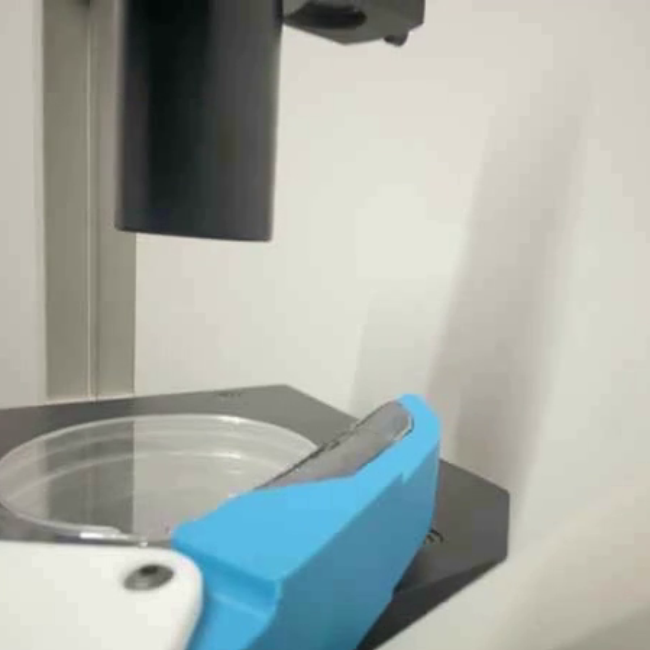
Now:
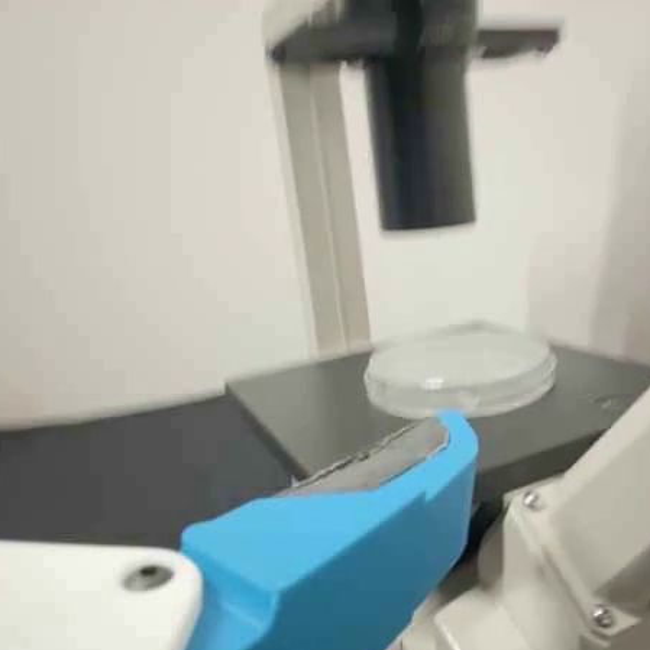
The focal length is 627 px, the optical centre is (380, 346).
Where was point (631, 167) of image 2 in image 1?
[506, 128]
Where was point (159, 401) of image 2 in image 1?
out of view
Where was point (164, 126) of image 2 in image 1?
out of view
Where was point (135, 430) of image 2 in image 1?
out of view
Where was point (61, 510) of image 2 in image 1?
out of view
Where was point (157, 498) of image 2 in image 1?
out of view
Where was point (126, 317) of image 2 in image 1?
out of view
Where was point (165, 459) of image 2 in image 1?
out of view
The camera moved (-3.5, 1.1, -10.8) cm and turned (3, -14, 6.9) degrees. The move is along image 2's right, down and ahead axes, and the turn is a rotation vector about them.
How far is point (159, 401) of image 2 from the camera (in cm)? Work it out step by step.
In image 1: out of view, so can't triangulate
Depth ≈ 102.3 cm
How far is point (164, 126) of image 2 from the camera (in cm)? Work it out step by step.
In image 1: out of view, so can't triangulate
Depth ≈ 87.8 cm
